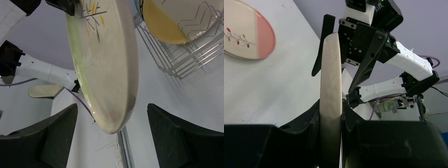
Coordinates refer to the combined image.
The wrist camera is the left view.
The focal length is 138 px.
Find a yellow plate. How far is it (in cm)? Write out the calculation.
Location: (162, 24)
Opposite edges: (142, 9), (179, 44)
Apparent size = √((179 - 142)² + (44 - 9)²) = 51 px
Physical size ≈ 15.0 cm
Depth = focal length · physical size / apparent size = 138 · 15.0 / 51 = 40.6 cm
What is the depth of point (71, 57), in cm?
82.0
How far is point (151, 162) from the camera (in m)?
0.374
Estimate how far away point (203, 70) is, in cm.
36.8
